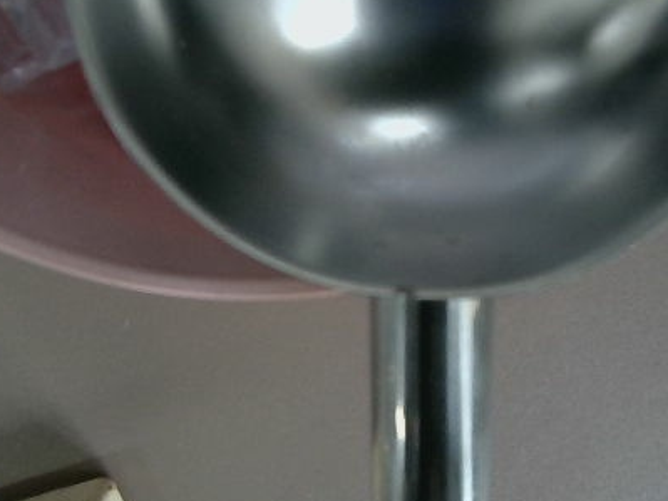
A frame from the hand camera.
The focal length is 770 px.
does pixel (x=138, y=17) exceed 2 inches in distance from the camera Answer: Yes.
Guess how far pixel (x=216, y=175) is from the lens. Report lengths in inches. A rough figure will do. Write numbers in words. Answer: Four inches.
For this image, is the camera closer to pixel (x=640, y=299) or not, when compared with pixel (x=568, y=258)? Answer: No.
Depth estimate for pixel (x=96, y=344), please. Report lengths in inches. A rough figure will do. Write numbers in words. Answer: Ten inches.
Guess how far pixel (x=47, y=406) is from the lens. Report lengths in inches. A rough figure will do. Write numbers in words. Answer: Ten inches.
depth of pixel (x=469, y=295)
Report lengths in inches. A rough figure will do. Write numbers in words. Answer: Four inches.
